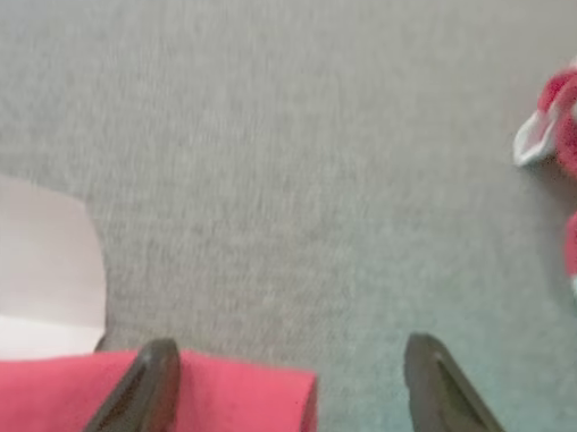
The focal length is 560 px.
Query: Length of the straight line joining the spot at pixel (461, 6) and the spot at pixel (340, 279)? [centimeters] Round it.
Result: 15
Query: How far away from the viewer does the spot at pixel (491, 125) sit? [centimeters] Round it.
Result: 19
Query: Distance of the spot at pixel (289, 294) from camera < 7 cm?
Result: no
